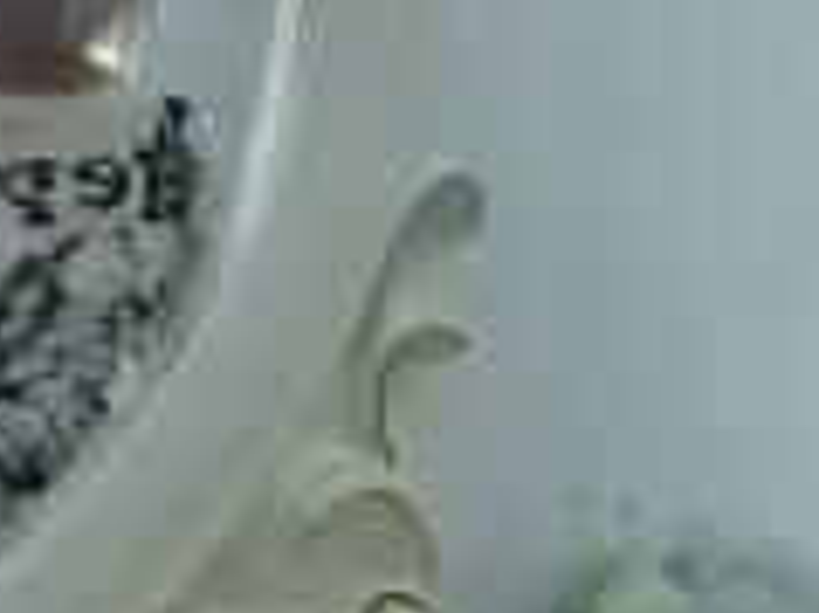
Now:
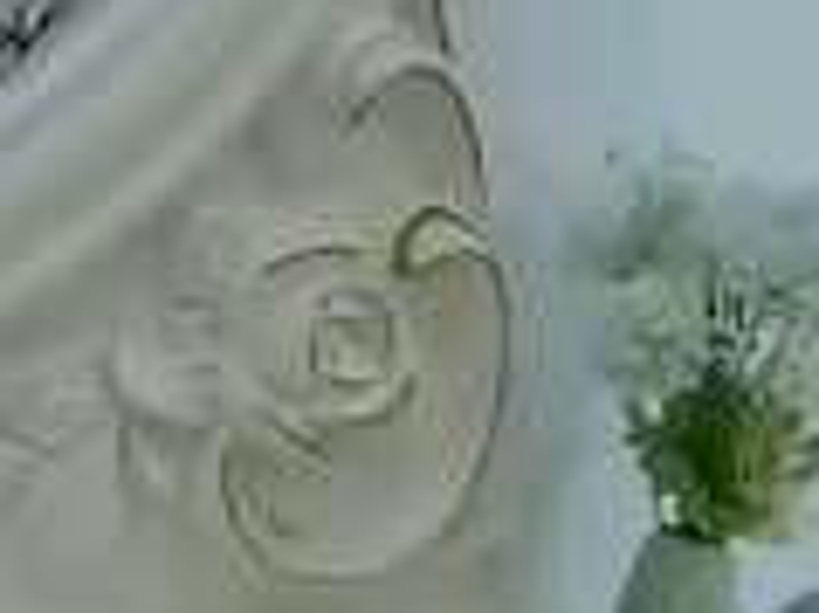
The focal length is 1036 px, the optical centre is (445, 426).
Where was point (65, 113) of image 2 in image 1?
[68, 555]
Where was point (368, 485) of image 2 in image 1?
out of view
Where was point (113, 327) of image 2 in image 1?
out of view
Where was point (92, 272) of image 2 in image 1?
out of view
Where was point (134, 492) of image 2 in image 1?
out of view
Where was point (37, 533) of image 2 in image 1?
out of view
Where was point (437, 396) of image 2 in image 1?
out of view
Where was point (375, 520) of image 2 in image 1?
out of view
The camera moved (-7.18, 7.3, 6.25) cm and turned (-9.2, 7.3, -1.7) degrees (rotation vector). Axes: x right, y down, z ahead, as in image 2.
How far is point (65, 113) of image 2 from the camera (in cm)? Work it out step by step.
In image 1: (68, 555)
Lens distortion: too large to triangulate
Depth ≈ 25.1 cm
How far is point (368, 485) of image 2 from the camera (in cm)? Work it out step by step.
In image 1: out of view, so can't triangulate
Depth ≈ 34.7 cm
